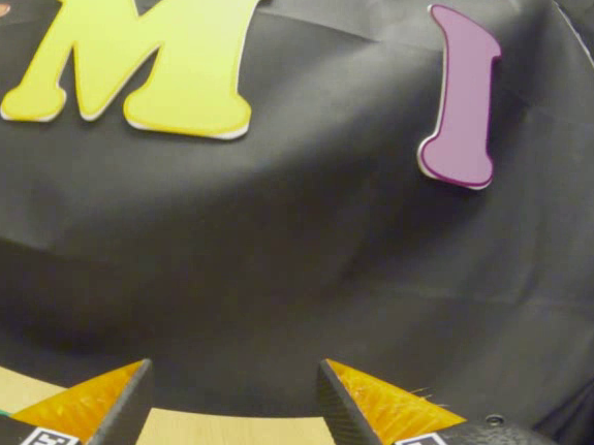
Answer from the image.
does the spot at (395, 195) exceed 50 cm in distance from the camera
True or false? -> False
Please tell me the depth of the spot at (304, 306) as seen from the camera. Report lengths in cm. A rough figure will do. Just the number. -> 36
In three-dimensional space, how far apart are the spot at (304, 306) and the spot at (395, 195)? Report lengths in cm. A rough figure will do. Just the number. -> 17
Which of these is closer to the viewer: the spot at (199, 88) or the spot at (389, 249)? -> spot at (199, 88)
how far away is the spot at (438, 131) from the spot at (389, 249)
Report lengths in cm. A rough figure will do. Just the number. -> 18
